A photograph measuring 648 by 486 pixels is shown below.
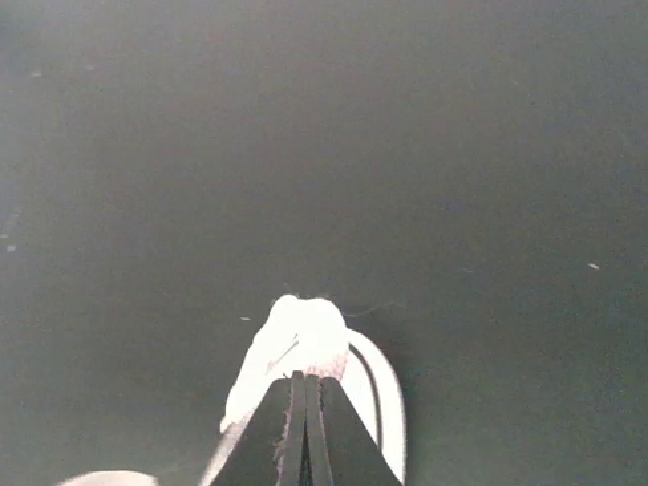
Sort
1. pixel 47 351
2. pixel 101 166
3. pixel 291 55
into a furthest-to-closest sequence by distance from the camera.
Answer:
pixel 101 166 > pixel 291 55 > pixel 47 351

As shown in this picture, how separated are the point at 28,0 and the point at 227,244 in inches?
21.01

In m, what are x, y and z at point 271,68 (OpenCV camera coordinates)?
(-0.043, -0.143, 0.417)

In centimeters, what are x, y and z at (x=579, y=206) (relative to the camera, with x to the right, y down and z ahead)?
(13.7, -2.0, 28.7)

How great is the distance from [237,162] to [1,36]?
469mm

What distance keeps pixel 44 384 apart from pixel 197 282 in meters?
0.139

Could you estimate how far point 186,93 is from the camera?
444mm

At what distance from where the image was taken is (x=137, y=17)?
20.71 inches

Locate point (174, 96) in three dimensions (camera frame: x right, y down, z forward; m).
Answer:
(-0.132, -0.130, 0.447)

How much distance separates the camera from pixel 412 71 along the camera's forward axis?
0.365 metres

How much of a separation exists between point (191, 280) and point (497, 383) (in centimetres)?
20.5

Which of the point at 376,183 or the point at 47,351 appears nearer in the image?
the point at 376,183

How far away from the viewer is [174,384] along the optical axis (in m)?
0.329

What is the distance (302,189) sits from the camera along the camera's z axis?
35.6 centimetres

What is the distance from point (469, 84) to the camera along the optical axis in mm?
343

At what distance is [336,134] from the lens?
1.198ft

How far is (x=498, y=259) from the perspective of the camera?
0.290 meters

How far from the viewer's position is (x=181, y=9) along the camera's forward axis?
19.72 inches

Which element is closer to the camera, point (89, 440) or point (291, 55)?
point (89, 440)

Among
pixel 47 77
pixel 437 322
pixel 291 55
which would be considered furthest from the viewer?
pixel 47 77

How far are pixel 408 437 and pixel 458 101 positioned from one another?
0.685 ft

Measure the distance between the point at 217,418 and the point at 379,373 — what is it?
4.47 inches

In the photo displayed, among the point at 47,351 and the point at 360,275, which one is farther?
the point at 47,351
